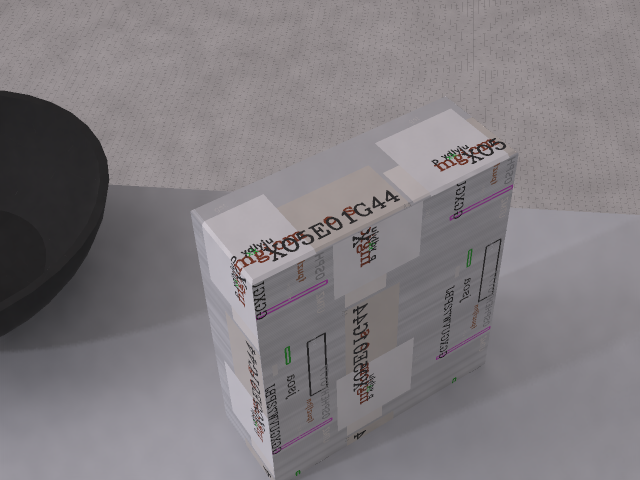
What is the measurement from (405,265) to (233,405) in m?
0.070

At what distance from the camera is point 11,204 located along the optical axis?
34.2 cm

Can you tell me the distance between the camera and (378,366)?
255 mm

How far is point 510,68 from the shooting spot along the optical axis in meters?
1.618

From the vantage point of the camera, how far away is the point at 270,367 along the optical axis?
22.6 centimetres

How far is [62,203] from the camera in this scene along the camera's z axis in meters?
0.331

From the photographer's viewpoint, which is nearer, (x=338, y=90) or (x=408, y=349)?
(x=408, y=349)

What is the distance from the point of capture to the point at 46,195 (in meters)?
0.336

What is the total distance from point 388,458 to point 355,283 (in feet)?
0.231

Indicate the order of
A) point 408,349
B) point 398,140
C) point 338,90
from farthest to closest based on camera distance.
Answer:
point 338,90, point 408,349, point 398,140

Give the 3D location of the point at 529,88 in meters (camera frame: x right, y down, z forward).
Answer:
(0.352, -0.255, 1.577)

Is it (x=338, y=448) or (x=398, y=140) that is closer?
(x=398, y=140)

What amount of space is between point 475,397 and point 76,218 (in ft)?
0.482

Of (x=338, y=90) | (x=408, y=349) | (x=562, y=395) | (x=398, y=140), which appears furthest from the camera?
(x=338, y=90)

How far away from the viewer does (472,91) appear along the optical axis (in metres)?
1.576

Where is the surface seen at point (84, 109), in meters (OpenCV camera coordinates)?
(-0.395, -0.219, 1.572)

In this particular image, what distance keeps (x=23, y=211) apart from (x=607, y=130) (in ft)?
4.253

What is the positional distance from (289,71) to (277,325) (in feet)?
4.753

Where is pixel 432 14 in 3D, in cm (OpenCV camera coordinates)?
(20.9, -41.9, 174.4)

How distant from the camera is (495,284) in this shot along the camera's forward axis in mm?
264

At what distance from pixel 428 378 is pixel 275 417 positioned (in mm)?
56

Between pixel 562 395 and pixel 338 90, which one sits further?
pixel 338 90

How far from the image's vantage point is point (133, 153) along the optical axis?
1.488 metres
